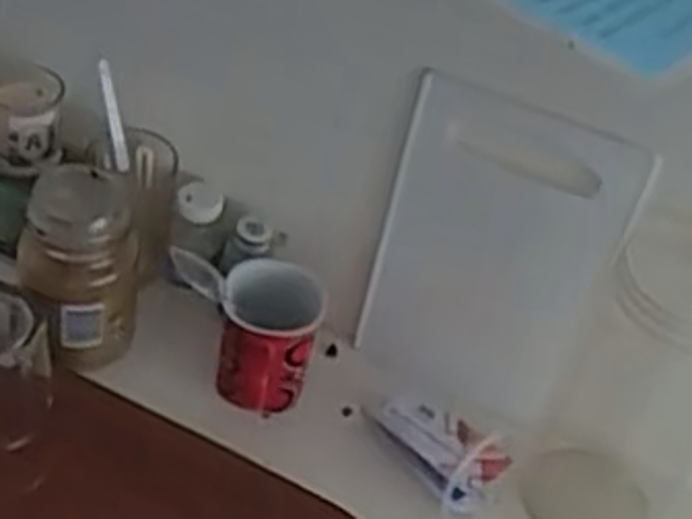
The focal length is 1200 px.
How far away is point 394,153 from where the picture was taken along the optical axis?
751mm

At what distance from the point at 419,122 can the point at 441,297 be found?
0.424 feet

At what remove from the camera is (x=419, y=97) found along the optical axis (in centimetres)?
70.5

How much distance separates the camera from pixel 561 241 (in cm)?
72.6

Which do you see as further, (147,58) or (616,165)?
(147,58)

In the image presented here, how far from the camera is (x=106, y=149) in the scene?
818 mm

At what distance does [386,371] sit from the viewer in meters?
0.837

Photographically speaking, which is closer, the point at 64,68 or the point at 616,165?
the point at 616,165

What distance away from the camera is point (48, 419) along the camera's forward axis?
71.8 cm

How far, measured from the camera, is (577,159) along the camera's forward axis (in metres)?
0.682

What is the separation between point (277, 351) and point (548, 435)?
194 millimetres

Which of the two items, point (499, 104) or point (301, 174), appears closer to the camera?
point (499, 104)

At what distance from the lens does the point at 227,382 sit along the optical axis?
2.558 feet

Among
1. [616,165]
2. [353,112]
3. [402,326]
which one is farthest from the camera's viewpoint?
[402,326]

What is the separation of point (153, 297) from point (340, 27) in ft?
0.844

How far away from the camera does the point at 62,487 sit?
2.274 feet

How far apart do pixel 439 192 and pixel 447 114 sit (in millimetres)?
62

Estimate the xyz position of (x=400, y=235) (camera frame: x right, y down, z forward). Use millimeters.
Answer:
(35, -15, 785)

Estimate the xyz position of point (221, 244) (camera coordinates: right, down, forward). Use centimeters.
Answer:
(-8.5, -1.1, 82.1)

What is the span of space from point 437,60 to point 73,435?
1.013ft

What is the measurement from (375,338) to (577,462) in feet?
0.505

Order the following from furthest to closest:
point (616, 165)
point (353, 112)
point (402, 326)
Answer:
point (402, 326) > point (353, 112) > point (616, 165)

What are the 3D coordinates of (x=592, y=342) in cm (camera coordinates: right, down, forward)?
(15.0, 5.1, 75.6)
